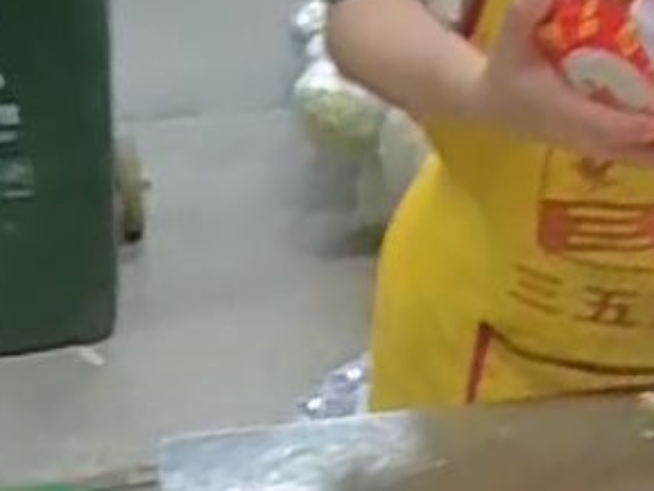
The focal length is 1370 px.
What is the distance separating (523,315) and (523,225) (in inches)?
3.76

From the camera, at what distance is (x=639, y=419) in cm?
101.9

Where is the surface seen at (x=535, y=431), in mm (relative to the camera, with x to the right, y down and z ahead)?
(158, 141, 1027)

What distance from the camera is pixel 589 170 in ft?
3.10

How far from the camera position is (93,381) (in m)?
2.78

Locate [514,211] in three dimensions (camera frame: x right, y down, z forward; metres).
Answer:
(0.135, -0.025, 0.984)

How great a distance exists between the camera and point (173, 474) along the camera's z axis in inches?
37.67

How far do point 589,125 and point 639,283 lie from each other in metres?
0.30

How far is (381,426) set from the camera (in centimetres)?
98.9

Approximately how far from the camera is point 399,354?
3.755 feet

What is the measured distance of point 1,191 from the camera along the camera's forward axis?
2.81 meters

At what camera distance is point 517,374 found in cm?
107.4

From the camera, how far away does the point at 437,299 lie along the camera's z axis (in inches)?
43.33

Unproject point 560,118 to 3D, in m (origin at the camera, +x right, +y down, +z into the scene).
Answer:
(0.125, -0.068, 0.732)

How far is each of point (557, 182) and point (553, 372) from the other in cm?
17.6
